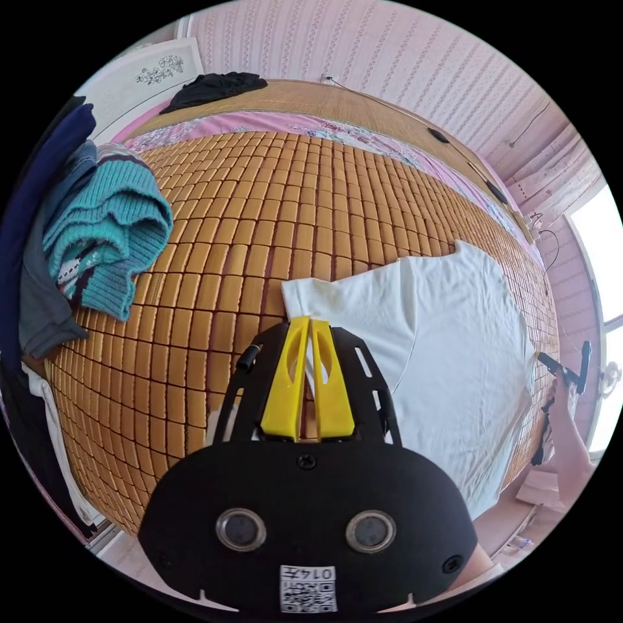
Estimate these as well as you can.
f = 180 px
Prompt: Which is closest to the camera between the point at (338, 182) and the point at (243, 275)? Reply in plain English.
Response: The point at (243, 275) sits closer.

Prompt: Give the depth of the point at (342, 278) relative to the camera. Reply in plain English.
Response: I'd say 19.0cm.

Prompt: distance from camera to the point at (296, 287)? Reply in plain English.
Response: 17.4cm, roughly.

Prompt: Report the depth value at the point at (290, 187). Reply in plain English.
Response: About 20.9cm from the camera.

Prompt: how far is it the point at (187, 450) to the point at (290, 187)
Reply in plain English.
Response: I get 33.1cm.

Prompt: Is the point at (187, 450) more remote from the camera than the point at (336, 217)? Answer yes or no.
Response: No.

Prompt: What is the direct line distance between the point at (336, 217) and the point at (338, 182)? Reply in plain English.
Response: Roughly 8.4cm in a straight line.

